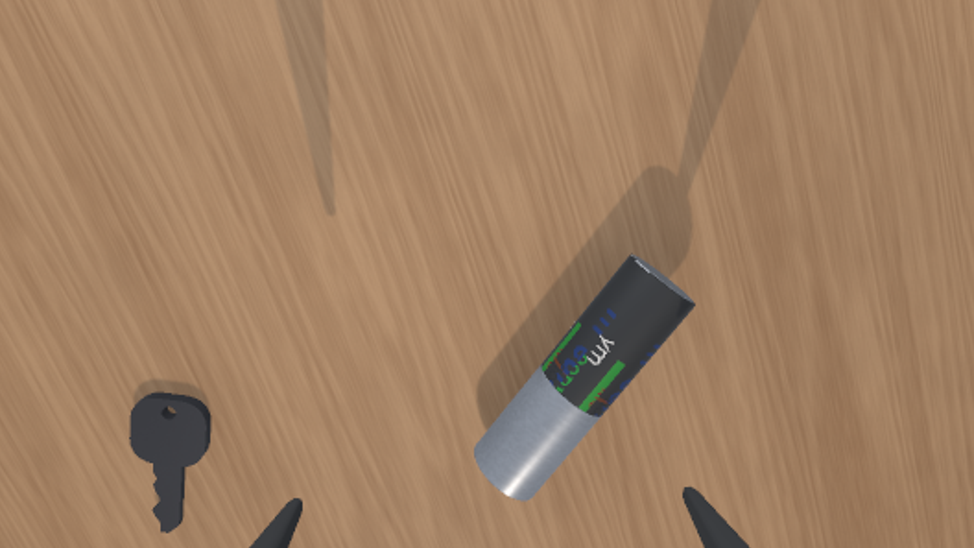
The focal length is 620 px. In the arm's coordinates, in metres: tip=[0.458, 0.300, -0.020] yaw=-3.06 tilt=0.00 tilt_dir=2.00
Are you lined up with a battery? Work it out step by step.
Battery: pixel (582, 379)
Where the gripper would land: (491, 398)
Gap right in the image: about 0.023 m
Gap up in the image: about 0.016 m
Image right, in the arm's axes = (cos(yaw), sin(yaw)) = (cos(-3.06), sin(-3.06)) = (-0.997, -0.082)
Image up, in the arm's axes = (-sin(yaw), cos(yaw)) = (0.082, -0.997)
Move = gap right * image right + gap up * image up = 0.023 * (-0.997, -0.082) + 0.016 * (0.082, -0.997) = (-0.022, -0.018) m
Goal = tip + move = (0.458, 0.300) + (-0.022, -0.018) = (0.436, 0.282) m
Length of the move = sqrt((-0.022)^2 + (-0.018)^2) = 0.028 m
Lined up (within 0.02 m)? 0.028 >= 0.02, so no
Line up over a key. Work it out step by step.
Key: pixel (170, 447)
Where the gripper would land: (491, 398)
Gap right in the image: about -0.091 m
Gap up in the image: about -0.011 m
Image right, in the arm's axes = (cos(yaw), sin(yaw)) = (cos(-3.06), sin(-3.06)) = (-0.997, -0.082)
Image up, in the arm's axes = (-sin(yaw), cos(yaw)) = (0.082, -0.997)
Move = gap right * image right + gap up * image up = -0.091 * (-0.997, -0.082) + (-0.011) * (0.082, -0.997) = (0.090, 0.018) m
Goal = tip + move = (0.458, 0.300) + (0.090, 0.018) = (0.548, 0.318) m
Length of the move = sqrt(0.090^2 + 0.018^2) = 0.092 m
Already lined up (within 0.02 m)? 0.092 >= 0.02, so no
